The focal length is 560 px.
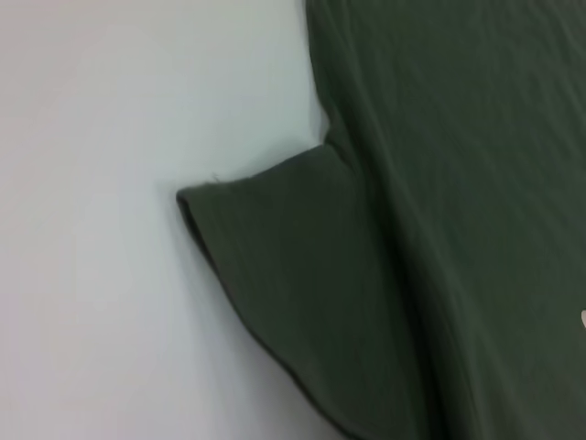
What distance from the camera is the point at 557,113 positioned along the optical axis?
40.7 centimetres

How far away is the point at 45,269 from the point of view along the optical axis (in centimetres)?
17.2

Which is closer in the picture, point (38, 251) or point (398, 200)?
point (38, 251)

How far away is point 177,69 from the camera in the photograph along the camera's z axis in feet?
0.77

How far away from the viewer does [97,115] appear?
0.670 feet

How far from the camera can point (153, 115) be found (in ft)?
0.71

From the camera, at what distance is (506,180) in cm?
33.1

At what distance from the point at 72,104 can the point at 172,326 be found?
0.286ft

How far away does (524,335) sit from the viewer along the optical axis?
0.907ft

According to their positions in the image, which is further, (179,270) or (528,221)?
(528,221)

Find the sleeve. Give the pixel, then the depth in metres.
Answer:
[275,266], 0.219 metres

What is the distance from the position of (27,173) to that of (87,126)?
2.9 cm

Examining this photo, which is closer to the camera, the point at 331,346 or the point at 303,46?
the point at 331,346

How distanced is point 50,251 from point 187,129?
0.245 feet

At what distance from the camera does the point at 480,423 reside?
0.23 metres

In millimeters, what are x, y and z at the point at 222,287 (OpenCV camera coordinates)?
(-23, 23, 202)

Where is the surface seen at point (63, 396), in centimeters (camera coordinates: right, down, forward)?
(-6.3, 4.9, 16.0)

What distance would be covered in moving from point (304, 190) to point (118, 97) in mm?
85
